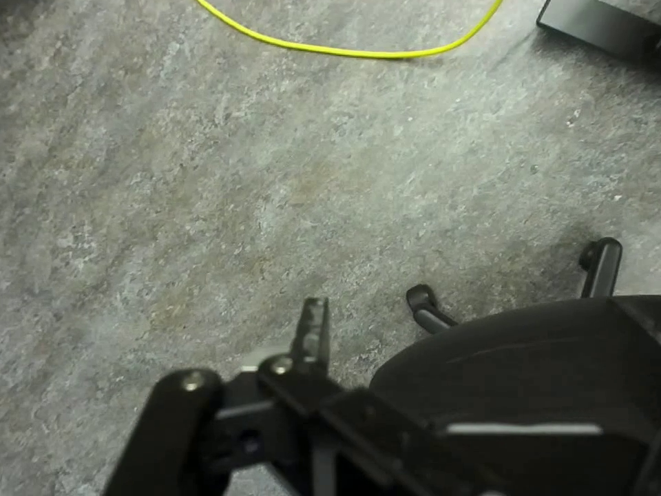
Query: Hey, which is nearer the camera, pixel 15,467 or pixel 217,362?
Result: pixel 217,362
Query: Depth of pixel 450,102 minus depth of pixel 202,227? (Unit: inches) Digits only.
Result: -7.3
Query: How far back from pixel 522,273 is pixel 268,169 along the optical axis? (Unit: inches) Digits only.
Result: 6.4
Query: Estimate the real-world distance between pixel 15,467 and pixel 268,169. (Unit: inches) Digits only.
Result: 39.5
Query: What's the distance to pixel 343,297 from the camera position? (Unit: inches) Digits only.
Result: 40.5
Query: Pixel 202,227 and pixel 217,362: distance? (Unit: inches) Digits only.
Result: 11.7
